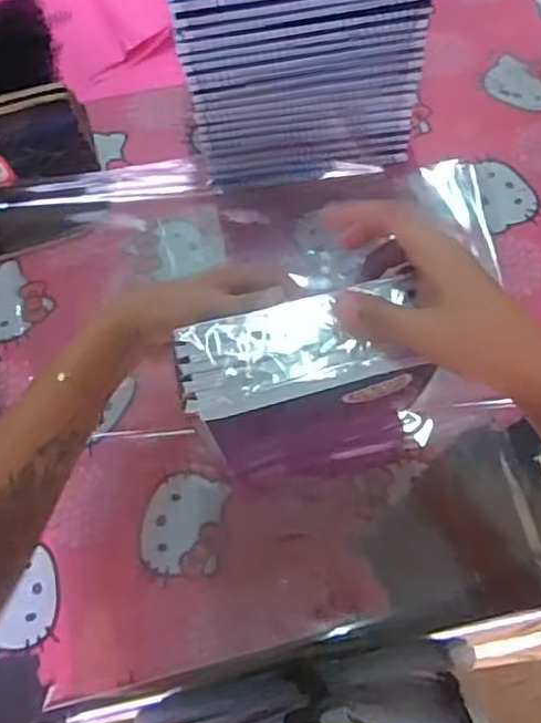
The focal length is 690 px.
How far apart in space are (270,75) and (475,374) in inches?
12.50

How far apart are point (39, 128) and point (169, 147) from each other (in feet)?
0.445

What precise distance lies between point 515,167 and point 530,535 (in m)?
0.352

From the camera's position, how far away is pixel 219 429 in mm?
582

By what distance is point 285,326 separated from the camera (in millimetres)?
412

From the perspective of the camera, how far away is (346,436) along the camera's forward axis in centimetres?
58.8

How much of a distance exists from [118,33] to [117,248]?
0.278 m

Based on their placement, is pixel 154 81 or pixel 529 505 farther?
pixel 154 81

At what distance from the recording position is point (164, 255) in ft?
2.161

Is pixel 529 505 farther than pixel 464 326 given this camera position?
Yes

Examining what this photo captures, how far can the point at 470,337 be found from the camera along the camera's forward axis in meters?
0.378

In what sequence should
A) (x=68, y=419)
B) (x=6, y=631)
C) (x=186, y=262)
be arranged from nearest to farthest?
(x=68, y=419) → (x=6, y=631) → (x=186, y=262)

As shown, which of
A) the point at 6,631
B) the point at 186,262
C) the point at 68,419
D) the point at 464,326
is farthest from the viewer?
the point at 186,262

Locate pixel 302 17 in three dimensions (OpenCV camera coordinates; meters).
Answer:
(0.024, -0.262, 0.497)

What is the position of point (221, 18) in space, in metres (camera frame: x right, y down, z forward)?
(-0.036, -0.253, 0.482)

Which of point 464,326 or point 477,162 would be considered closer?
point 464,326

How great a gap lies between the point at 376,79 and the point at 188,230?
0.230 meters

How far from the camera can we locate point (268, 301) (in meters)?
0.455

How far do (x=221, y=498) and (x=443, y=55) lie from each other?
52.4 cm

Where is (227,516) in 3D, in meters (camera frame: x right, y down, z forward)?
(-0.035, 0.124, 0.582)

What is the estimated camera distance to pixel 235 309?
0.456 m

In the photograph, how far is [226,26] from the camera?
490 mm

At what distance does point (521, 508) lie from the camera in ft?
1.885
